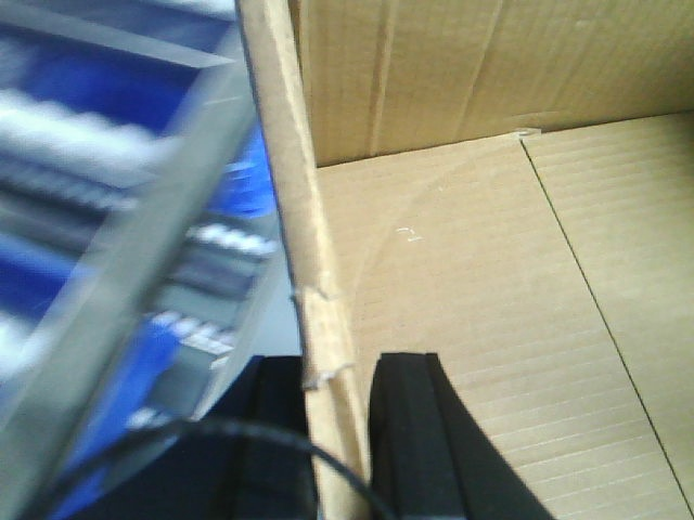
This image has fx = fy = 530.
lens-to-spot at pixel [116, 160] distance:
15.7 inches.
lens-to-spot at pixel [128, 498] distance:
2.6 inches.
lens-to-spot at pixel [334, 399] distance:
3.3 inches.
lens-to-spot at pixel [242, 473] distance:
2.9 inches.
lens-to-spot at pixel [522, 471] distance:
10.3 inches.
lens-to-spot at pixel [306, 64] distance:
9.8 inches.
